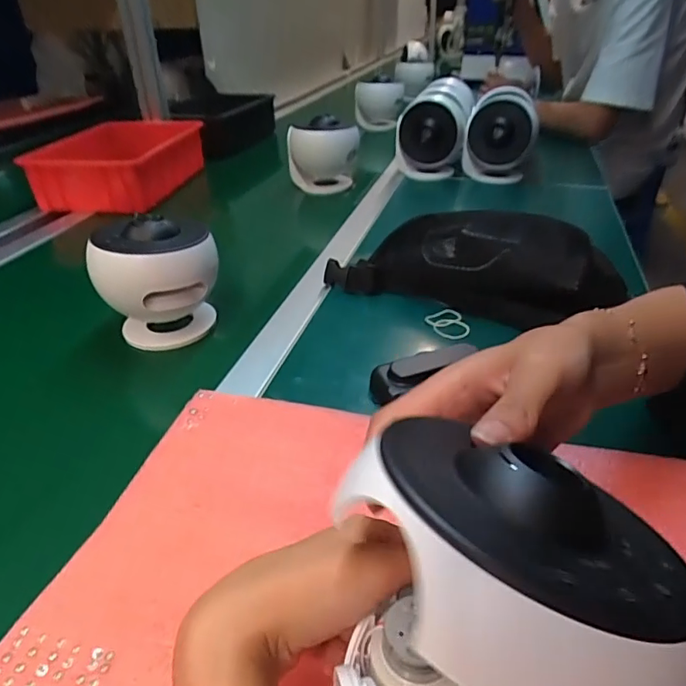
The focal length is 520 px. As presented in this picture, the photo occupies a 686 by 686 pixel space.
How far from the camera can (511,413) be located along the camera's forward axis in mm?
205

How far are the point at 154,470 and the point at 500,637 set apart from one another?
0.28 m

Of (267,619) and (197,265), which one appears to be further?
(197,265)

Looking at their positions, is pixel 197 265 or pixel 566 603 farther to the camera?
pixel 197 265

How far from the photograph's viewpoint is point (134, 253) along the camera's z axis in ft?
1.46

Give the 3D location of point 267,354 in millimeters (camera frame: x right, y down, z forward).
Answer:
(-72, 11, 490)

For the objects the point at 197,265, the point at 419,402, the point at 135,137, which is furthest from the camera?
the point at 135,137

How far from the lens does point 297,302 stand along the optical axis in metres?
0.57

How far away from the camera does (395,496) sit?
145 millimetres

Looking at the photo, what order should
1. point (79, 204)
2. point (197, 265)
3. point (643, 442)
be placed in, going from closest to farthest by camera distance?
point (643, 442) < point (197, 265) < point (79, 204)

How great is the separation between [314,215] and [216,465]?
0.70 m

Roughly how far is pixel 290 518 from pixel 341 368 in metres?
0.17

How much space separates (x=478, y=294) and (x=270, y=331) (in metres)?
0.21

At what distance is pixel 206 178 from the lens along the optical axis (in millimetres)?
1123

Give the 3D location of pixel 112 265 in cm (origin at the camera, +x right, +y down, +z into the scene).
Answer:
(-20.2, -6.8, 45.2)

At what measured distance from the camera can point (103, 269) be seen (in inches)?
17.97

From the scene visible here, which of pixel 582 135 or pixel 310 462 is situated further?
pixel 582 135

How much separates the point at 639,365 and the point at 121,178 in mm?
770

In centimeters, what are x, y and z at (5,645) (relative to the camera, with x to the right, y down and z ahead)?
(-17.3, 15.5, 26.5)

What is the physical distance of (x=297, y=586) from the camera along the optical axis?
18.6 cm

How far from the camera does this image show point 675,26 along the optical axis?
0.94m

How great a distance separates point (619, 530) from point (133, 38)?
3.710 feet

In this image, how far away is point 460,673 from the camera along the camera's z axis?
0.12 m
